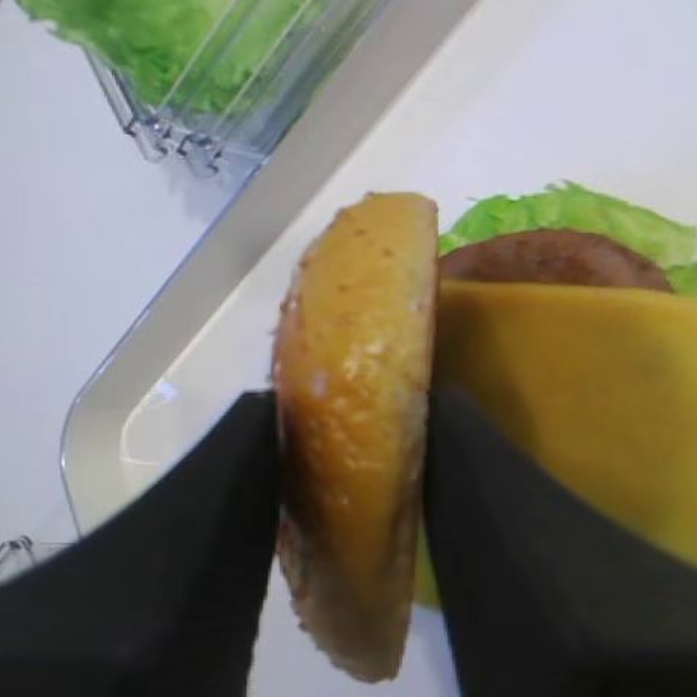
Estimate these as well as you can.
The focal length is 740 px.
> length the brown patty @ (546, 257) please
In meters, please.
around 0.048 m
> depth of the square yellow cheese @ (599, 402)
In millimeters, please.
around 162 mm
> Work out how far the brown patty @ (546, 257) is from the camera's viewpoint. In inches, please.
around 6.8 in
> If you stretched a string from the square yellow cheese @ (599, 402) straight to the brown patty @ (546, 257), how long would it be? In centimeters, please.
around 3.5 cm
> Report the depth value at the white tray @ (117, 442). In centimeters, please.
around 35.1 cm
